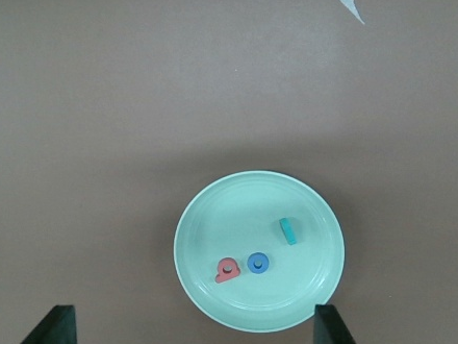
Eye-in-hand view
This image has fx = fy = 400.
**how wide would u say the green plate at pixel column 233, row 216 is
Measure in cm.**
19.7 centimetres

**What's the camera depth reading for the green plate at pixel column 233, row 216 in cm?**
48.6 centimetres

